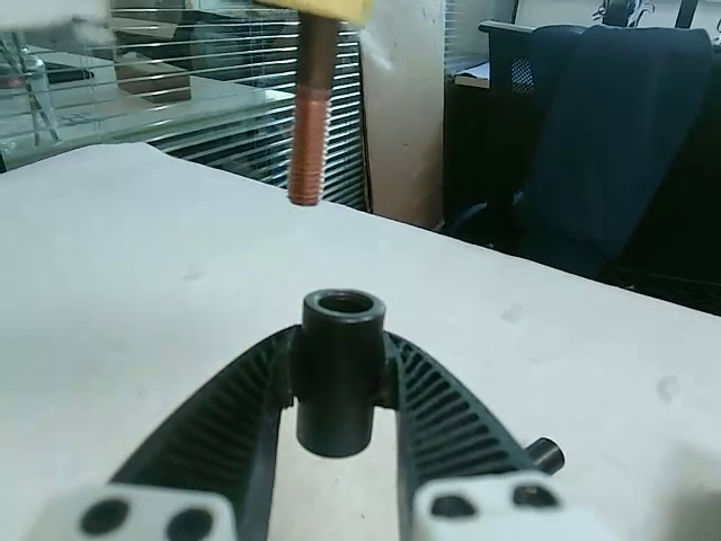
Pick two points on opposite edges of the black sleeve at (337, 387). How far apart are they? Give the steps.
True span ≈ 4.4 cm
Edge pixels: (336, 457), (340, 289)
Span in the image = √((340 - 336)² + (457 - 289)²) = 168 px
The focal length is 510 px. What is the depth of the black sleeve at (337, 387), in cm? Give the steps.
Depth = focal length · true span / span in the image = 510 · 4.4 / 168 = 13.4 cm
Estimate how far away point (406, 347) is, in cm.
13.2
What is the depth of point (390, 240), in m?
0.554
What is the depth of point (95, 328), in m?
0.399
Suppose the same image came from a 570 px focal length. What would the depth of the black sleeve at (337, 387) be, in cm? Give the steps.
Depth = focal length · true span / span in the image = 570 · 4.4 / 168 = 14.9 cm
